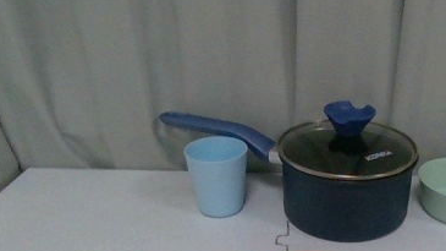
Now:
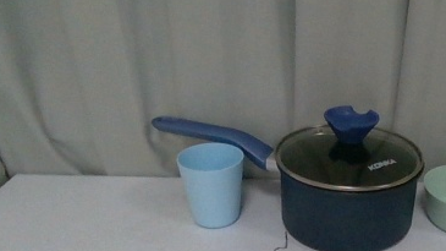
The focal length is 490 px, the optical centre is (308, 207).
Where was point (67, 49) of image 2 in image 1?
[80, 47]
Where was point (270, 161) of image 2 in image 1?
[273, 153]
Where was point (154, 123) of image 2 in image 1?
[162, 117]
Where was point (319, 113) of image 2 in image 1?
[319, 107]
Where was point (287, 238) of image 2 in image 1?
[289, 226]
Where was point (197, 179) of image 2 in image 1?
[203, 171]
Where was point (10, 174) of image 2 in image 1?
[23, 168]
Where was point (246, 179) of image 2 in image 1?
[249, 172]
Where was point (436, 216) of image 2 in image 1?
[431, 206]
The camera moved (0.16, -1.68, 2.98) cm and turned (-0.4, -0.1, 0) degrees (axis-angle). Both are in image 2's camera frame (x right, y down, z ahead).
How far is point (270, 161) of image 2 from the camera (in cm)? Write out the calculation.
In image 1: (273, 153)
Lens distortion: small
Without the rotation = (273, 153) rotated by (0.4, 0.1, 0) degrees = (274, 150)
Parallax in y = 150 − 161 = -11 px
Pixels from centre = 150 − 207 = -57 px
Depth = (focal length × move down − pixels from centre × move ahead) / parallax = (490 × (-1.68) − (-57) × 2.98) / (-11) = (-823.2 − (-169.86)) / (-11) = -653.34 / (-11) = 59.4 cm
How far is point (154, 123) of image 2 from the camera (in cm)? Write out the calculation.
In image 1: (162, 117)
Lens distortion: small
Without the rotation = (162, 117) rotated by (0.4, 0.1, 0) degrees = (163, 114)
Parallax in x = 163 − 154 = 9 px, too small to triangulate
Depth ≈ 62.7 cm
